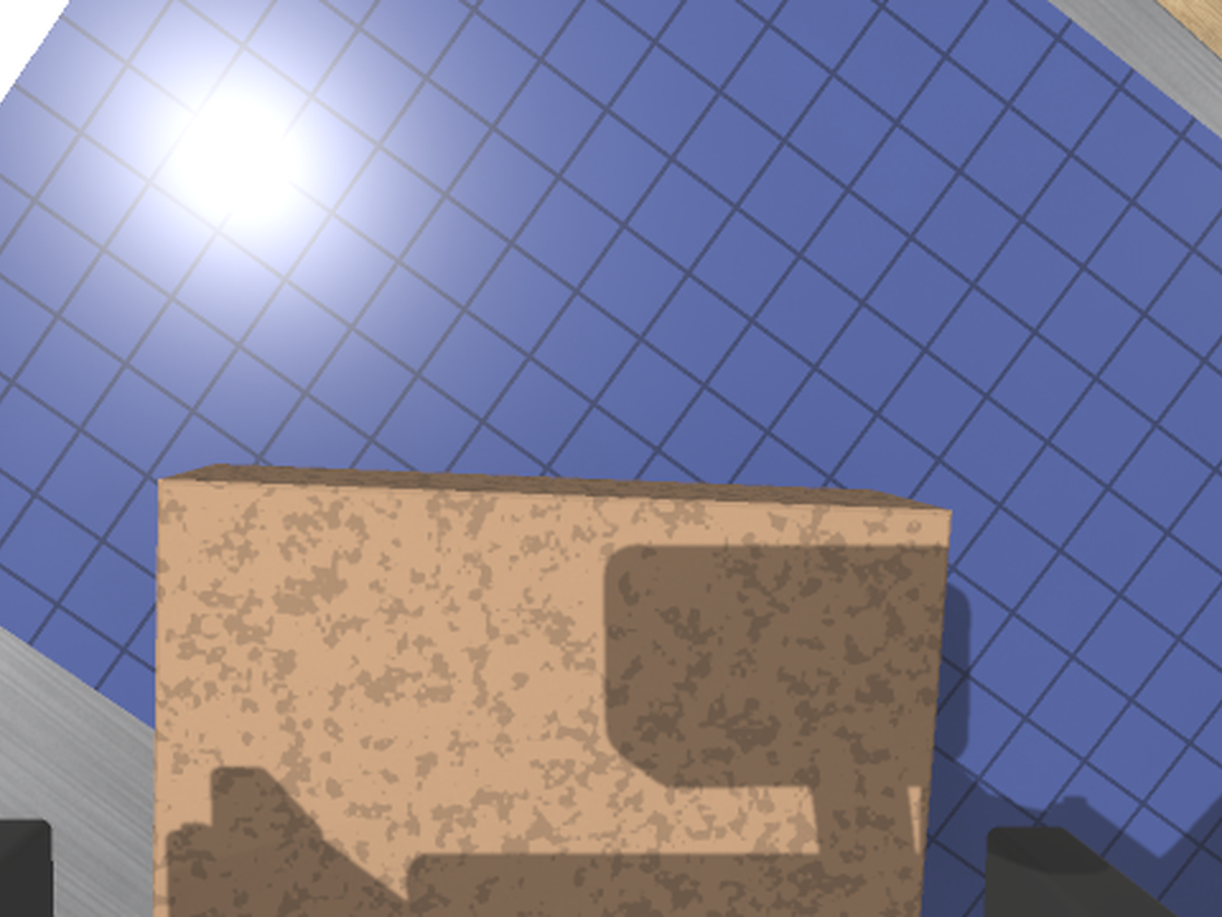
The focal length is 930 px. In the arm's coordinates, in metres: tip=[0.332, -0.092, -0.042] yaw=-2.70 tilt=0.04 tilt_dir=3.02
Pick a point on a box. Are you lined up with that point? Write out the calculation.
Box: at (540, 696)
Where the gripper would land: (509, 738)
Offset right in the image ≈ 0.006 m
Offset up in the image ≈ 0.007 m
Image right, in the arm's axes = (cos(yaw), sin(yaw)) = (cos(-2.70), sin(-2.70)) = (-0.904, -0.427)
Image up, in the arm's axes = (-sin(yaw), cos(yaw)) = (0.427, -0.904)
Move = offset right × image right + offset up × image up = 0.006 × (-0.904, -0.427) + 0.007 × (0.427, -0.904) = (-0.002, -0.009) m
Goal = tip + move = (0.332, -0.092) + (-0.002, -0.009) = (0.330, -0.101) m
Distance to move = √((-0.002)² + (-0.009)²) = 0.009 m
Lined up (within 0.02 m)? 0.009 < 0.02, so yes
